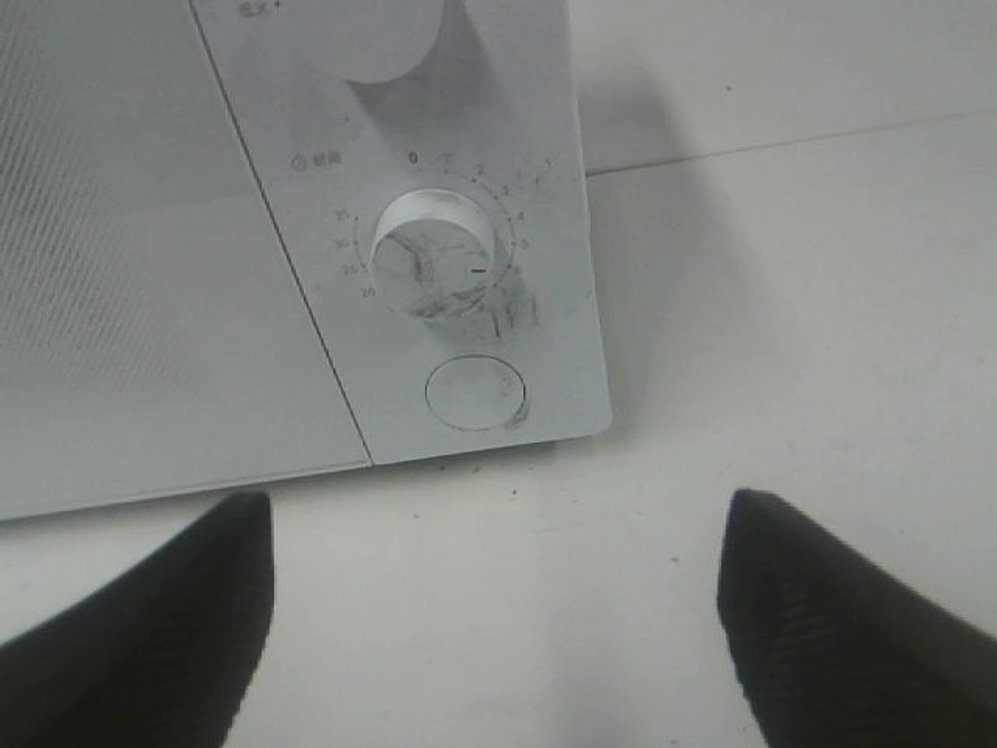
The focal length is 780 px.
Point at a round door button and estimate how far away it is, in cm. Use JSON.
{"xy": [475, 393], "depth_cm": 27.5}
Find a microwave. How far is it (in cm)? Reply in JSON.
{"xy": [296, 218], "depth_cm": 23.4}
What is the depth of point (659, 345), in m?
0.351
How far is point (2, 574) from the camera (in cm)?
31.4
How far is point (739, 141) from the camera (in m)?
0.497
